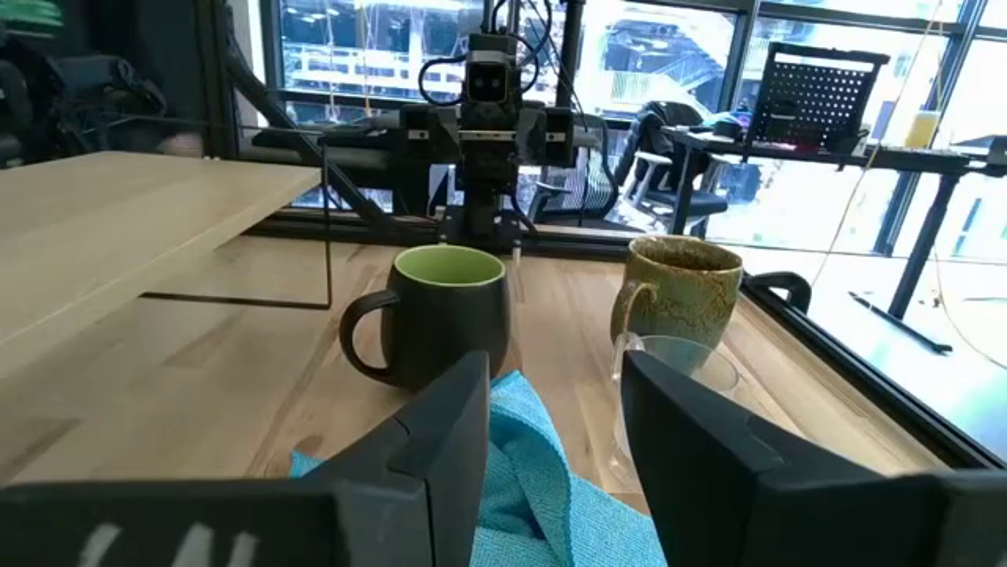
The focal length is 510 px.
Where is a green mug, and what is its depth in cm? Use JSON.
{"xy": [677, 300], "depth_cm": 43.2}
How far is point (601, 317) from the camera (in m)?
0.60
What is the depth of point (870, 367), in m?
0.50
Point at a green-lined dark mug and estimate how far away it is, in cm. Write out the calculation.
Pixel: (446, 301)
Endpoints: (342, 318), (509, 318)
Size in the image = 509 − 342 = 167 px
Physical size ≈ 12.2 cm
Depth = focal length × physical size / size in the image = 510 × 12.2 / 167 = 37.3 cm
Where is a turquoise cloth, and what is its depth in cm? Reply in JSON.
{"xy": [554, 522], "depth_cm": 25.4}
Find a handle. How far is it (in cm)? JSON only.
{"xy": [379, 300], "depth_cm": 36.2}
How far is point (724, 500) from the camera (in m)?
0.07
